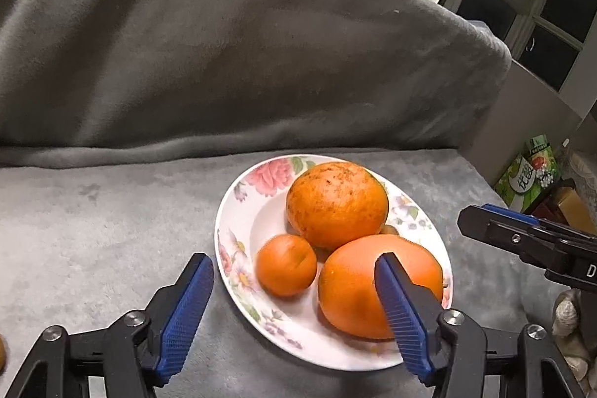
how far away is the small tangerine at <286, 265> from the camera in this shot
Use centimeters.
17
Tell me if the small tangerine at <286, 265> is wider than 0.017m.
Yep.
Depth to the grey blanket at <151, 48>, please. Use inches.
7
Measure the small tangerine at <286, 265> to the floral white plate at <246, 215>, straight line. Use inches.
2
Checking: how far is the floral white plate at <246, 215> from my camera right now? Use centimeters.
21
